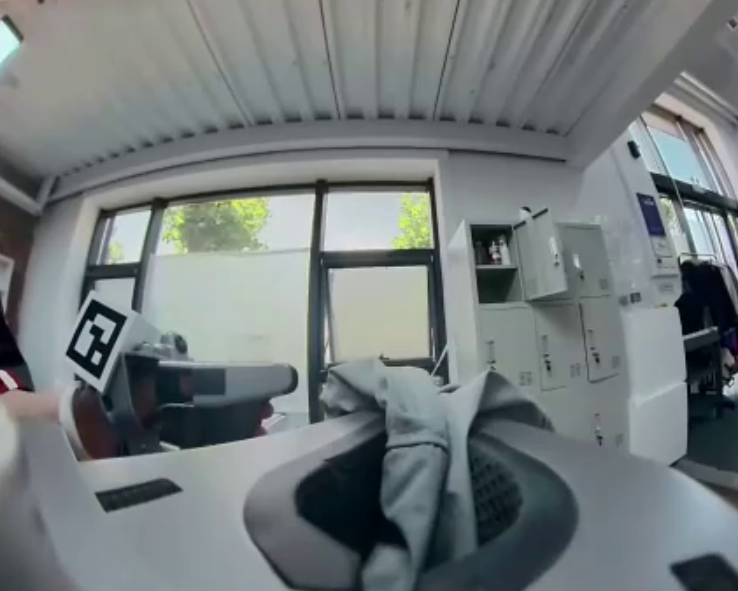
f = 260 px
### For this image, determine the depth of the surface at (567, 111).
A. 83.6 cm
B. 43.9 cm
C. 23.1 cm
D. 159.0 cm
D.

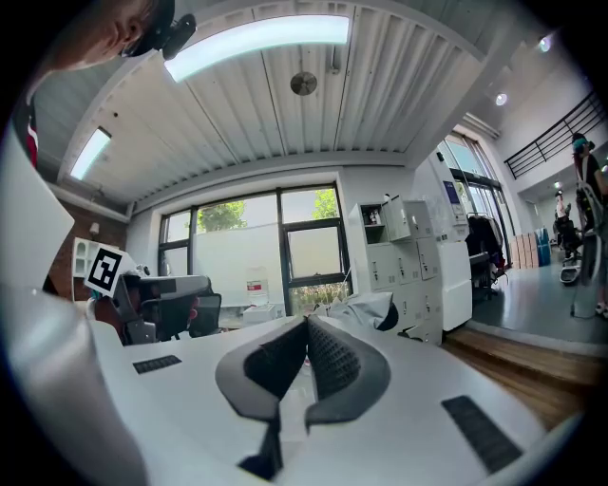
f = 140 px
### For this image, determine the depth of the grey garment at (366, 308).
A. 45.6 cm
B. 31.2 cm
A.

